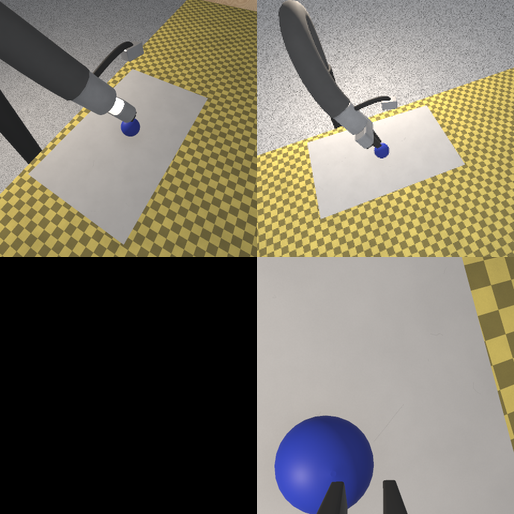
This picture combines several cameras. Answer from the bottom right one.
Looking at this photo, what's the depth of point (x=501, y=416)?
Approximately 9.6 inches.
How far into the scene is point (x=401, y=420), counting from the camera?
It's 8.6 inches away.
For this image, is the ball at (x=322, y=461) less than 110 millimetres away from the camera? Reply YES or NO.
NO
